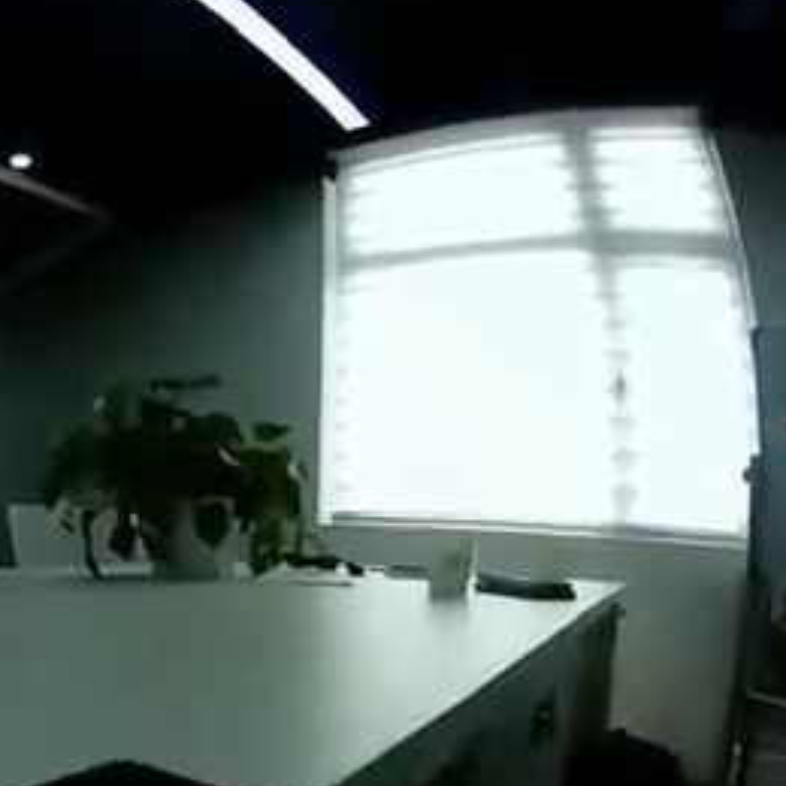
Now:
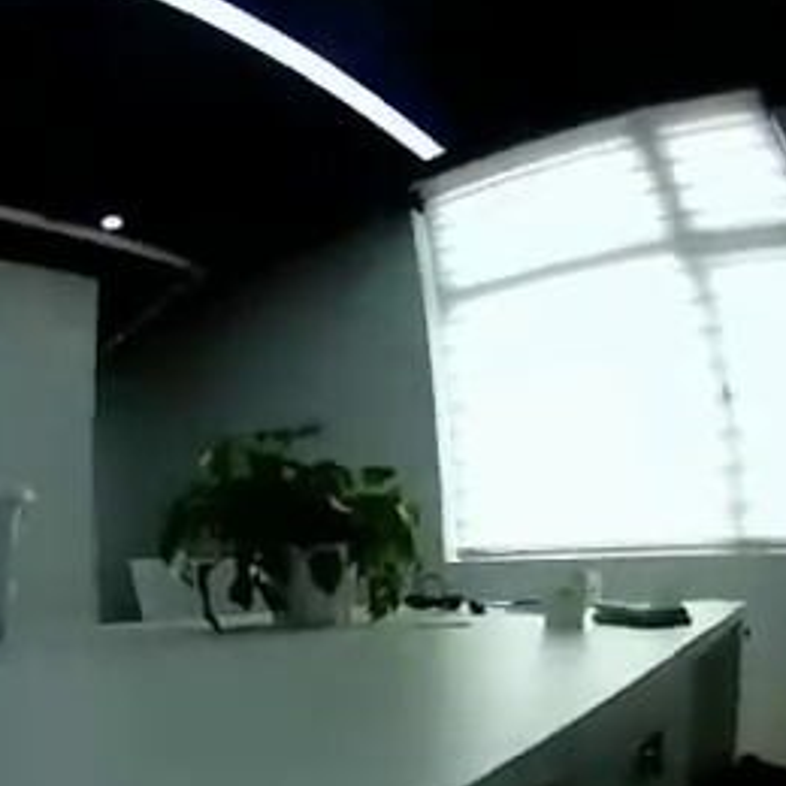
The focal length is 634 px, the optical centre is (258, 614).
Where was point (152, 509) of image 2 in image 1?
[34, 454]
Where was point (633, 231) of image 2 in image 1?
[546, 223]
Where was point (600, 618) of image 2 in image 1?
[481, 587]
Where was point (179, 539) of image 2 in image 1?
[63, 485]
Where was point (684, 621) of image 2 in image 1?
[567, 597]
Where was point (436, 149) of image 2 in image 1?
[361, 121]
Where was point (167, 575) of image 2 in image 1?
[47, 521]
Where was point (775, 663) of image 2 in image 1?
[648, 643]
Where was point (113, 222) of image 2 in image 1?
[21, 161]
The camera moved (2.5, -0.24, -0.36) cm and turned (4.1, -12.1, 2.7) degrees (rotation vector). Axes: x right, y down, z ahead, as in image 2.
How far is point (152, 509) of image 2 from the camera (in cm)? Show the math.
In image 1: (34, 454)
Lens distortion: too large to triangulate
Estimated depth ≈ 436.7 cm
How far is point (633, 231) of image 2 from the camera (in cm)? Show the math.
In image 1: (546, 223)
Lens distortion: too large to triangulate
Estimated depth ≈ 189.0 cm
